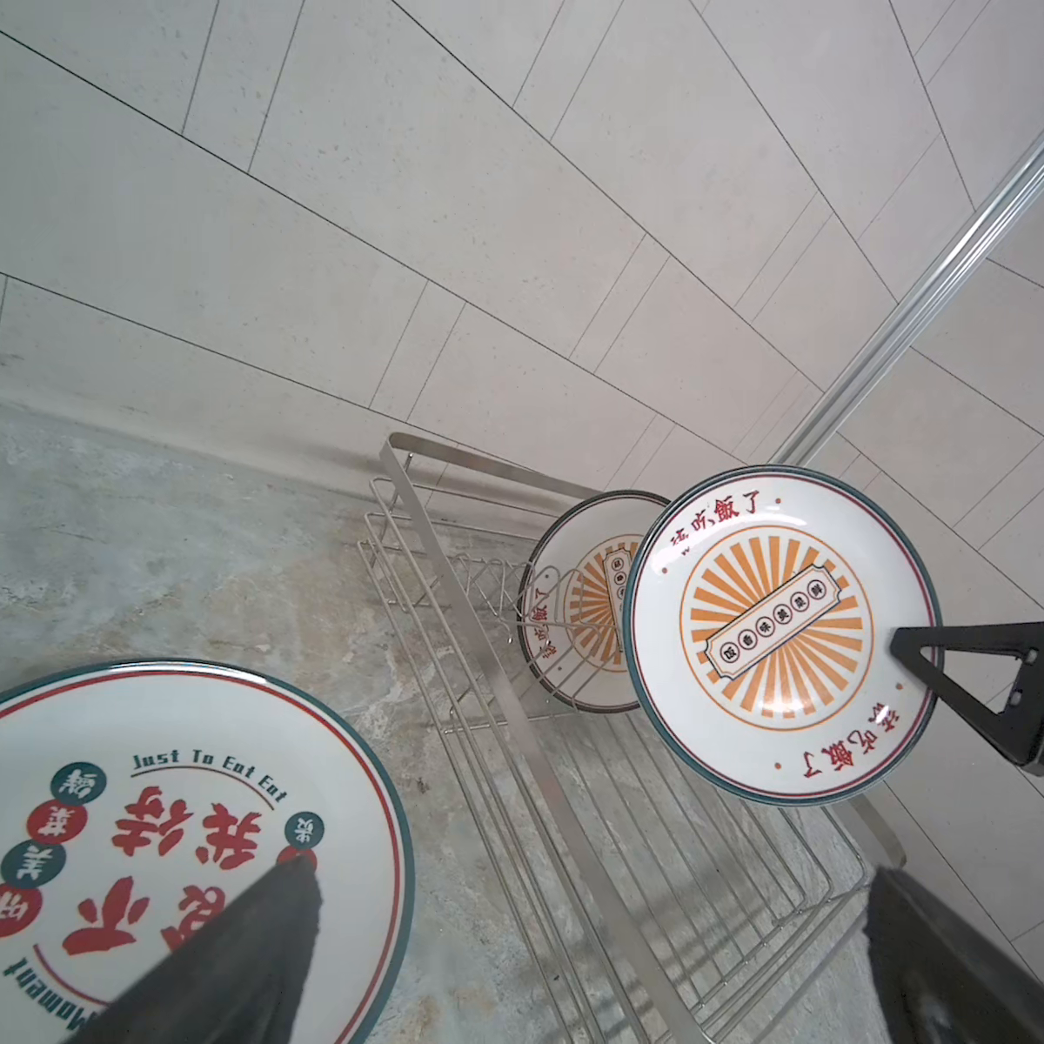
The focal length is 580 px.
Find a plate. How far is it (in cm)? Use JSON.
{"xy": [779, 578], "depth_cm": 35.0}
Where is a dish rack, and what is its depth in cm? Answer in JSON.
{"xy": [685, 897], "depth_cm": 44.0}
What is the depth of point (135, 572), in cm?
35.5
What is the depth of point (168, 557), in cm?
37.5
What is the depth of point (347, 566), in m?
0.47
